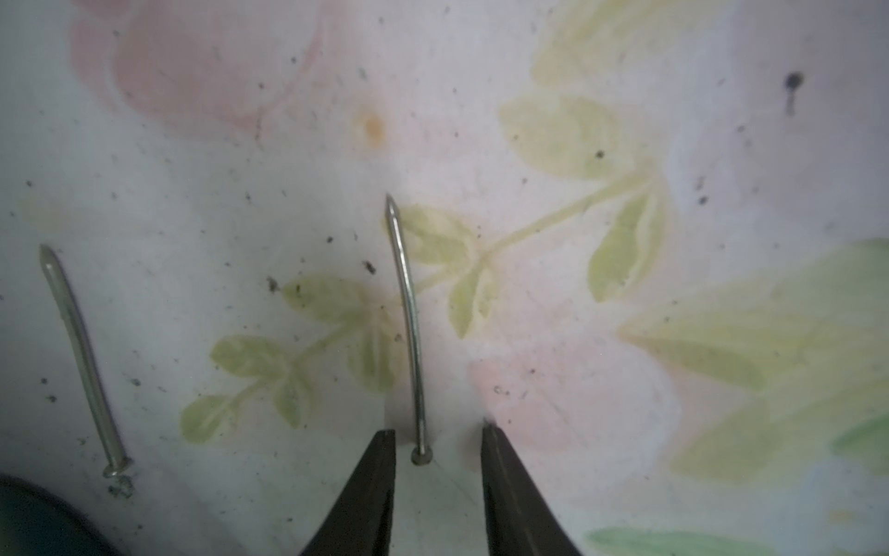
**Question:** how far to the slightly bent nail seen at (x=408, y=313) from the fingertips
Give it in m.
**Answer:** 0.041 metres

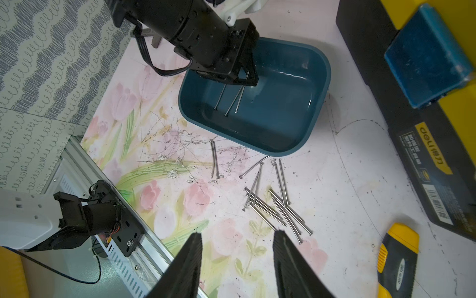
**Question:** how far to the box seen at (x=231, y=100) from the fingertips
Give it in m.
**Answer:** 0.290 metres

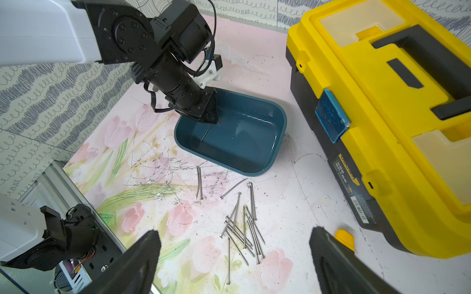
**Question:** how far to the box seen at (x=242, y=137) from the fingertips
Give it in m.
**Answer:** 0.330 metres

